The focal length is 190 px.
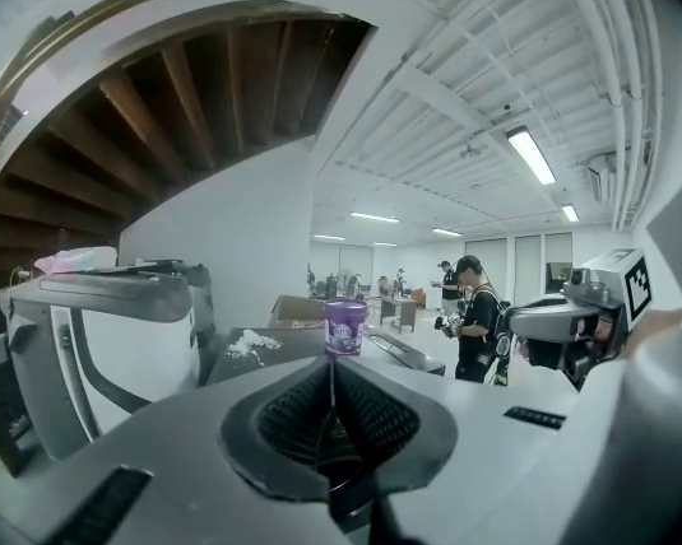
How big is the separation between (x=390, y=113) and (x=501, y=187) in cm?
230.6

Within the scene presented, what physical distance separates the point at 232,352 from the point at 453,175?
10.290 feet

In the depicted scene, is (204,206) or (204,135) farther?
(204,206)

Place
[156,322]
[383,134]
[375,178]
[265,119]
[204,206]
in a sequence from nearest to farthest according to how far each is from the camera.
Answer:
[156,322], [265,119], [204,206], [383,134], [375,178]

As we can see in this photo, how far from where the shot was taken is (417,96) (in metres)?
1.01

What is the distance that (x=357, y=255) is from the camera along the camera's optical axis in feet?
16.01

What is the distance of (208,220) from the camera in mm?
1353

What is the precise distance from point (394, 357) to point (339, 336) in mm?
204

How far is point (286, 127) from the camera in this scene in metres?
1.41

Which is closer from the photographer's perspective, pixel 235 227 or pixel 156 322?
pixel 156 322

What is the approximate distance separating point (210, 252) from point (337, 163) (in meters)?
1.97

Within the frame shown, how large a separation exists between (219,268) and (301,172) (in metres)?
1.16

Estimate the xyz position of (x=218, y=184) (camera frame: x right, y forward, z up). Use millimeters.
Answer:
(-1030, 1354, 749)

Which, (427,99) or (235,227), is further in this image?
(235,227)

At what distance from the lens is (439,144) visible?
177.7 cm

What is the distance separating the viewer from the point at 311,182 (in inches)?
69.44

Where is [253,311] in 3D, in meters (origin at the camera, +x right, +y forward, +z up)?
(-0.773, 1.586, -0.349)

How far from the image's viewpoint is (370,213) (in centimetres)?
401.2

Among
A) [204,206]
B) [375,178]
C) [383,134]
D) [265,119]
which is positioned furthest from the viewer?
[375,178]

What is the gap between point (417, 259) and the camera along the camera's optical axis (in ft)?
16.89

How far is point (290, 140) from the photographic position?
153.9 centimetres

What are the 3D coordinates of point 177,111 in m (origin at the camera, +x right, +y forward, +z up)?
(-0.840, 0.608, 0.839)

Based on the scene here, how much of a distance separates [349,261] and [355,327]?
4.20m
